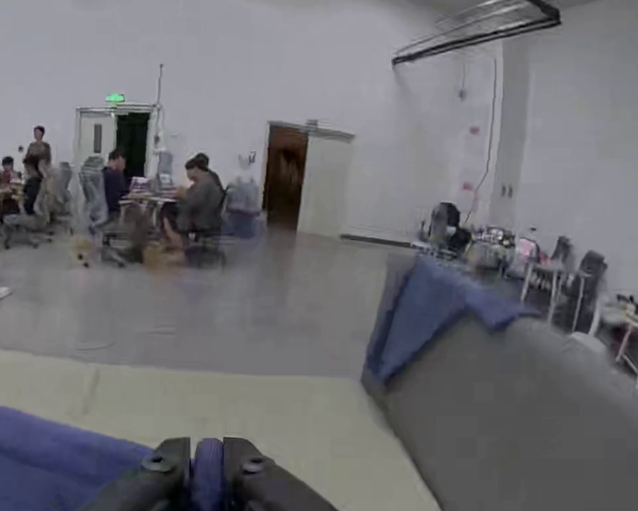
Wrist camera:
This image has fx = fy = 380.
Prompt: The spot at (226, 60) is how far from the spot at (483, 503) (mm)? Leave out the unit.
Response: 7072

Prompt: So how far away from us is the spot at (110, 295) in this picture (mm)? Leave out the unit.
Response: 2906

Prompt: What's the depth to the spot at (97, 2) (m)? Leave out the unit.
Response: 5.093

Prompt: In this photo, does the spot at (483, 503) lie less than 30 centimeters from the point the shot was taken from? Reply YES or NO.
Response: NO.

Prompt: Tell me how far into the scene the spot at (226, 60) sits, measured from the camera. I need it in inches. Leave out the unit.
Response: 242.3

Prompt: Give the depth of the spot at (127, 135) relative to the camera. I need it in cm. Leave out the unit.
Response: 590.3

